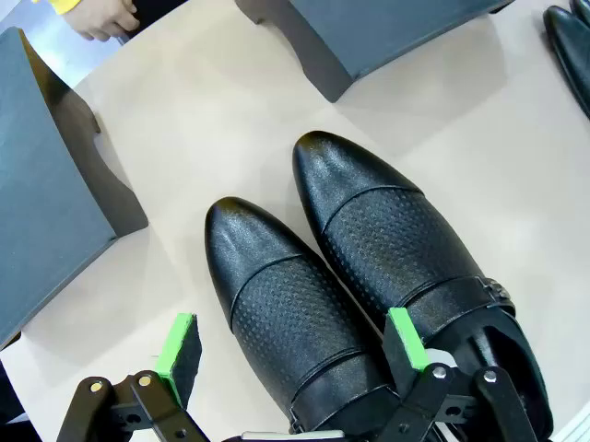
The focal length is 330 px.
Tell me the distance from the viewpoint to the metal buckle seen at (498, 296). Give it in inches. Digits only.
6.2
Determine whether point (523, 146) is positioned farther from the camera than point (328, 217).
Yes
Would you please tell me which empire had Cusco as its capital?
The Inca Empire
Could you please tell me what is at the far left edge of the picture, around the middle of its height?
It is a dark grey, box-like object with a curved cutout in its side.
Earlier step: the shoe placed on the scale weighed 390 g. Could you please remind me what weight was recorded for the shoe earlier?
The shoe's recorded weight was 390 g.
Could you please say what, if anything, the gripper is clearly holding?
Nothing is clearly held.
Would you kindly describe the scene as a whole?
A pair of black shoes with a woven-look texture and straps sits on a pale tabletop. Dark grey box-like objects stand nearby, and part of another black shoe shows at the upper right. A person's hand is visible at the top left, and gripper fingers with green edges reach in from the bottom.
